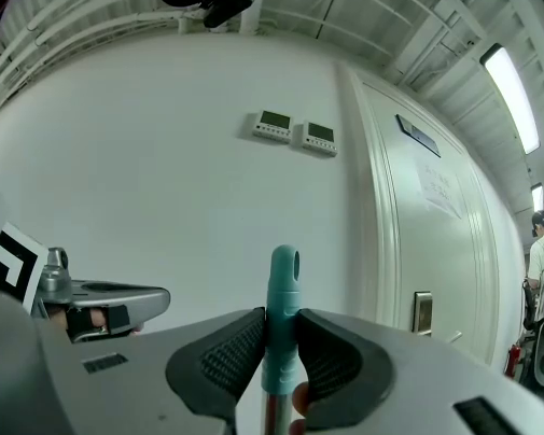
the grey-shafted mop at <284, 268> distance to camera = 0.097 m
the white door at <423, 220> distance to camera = 0.380 m
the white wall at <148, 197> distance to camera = 0.259 m
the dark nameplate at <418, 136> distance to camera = 0.546 m
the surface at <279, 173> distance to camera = 0.323 m
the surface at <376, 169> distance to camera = 0.360 m
